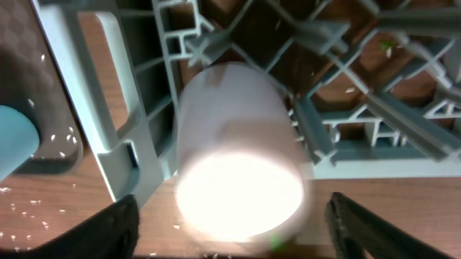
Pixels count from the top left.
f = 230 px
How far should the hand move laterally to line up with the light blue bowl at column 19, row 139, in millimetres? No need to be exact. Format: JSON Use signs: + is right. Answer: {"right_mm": -192}
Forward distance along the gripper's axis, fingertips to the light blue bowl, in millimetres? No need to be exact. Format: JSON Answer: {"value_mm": 116}
